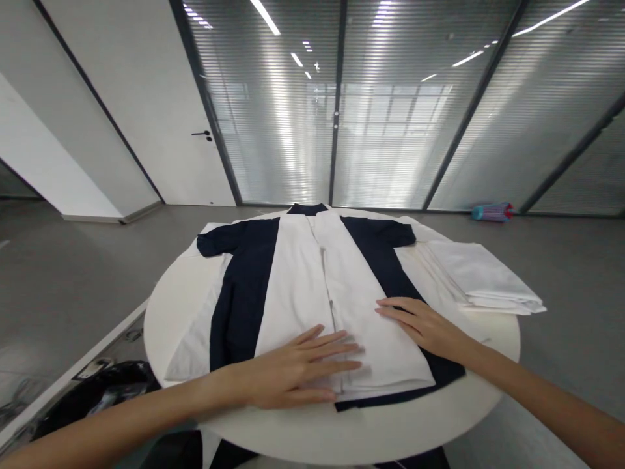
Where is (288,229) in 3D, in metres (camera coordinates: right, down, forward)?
(-0.076, -0.022, 0.673)

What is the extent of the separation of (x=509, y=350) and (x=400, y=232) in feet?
1.374

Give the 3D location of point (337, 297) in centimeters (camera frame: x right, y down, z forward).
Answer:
(5.0, 16.8, 41.4)

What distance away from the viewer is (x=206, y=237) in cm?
65.0

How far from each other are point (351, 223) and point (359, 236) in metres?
0.088

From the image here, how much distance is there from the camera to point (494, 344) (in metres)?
0.337

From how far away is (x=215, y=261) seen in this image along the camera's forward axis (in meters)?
0.555

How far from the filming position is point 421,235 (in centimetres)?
64.6

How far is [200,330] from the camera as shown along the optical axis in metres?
0.381

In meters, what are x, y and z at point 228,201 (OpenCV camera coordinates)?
(-0.974, -0.515, 2.451)

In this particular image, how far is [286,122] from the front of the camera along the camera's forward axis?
3661 millimetres

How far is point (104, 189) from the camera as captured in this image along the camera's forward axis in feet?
6.904

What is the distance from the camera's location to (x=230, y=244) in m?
0.613

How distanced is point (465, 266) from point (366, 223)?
13.64 inches

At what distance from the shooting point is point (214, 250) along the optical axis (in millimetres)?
591

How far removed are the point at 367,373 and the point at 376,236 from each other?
1.485 ft
